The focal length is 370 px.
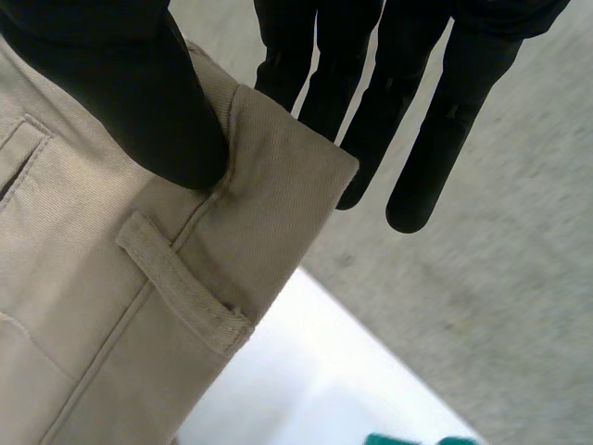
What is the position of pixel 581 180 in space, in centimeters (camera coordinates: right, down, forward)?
(40.1, -5.4, 50.2)

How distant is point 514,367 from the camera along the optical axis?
1.862 ft

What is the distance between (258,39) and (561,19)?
481 mm

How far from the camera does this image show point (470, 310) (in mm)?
588

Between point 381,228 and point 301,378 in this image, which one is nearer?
point 301,378

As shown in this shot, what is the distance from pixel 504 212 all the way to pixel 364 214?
0.217 metres

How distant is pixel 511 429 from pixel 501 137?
463mm

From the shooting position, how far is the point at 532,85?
0.514 m

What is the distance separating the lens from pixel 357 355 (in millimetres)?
578

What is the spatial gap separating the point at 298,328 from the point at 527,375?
0.363m

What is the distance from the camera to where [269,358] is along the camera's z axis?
1.542ft

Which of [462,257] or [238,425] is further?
[462,257]

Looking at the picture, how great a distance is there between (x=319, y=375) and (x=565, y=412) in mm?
388

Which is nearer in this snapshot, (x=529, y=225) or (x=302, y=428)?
(x=302, y=428)

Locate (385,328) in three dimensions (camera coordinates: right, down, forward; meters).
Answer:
(0.166, 0.196, 0.653)

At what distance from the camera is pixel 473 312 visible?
0.586m

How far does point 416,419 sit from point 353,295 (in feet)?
0.720

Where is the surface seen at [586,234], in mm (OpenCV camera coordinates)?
(412, 21, 507)

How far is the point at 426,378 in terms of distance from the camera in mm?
631

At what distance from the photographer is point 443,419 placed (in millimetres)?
582

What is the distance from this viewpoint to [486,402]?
0.592m
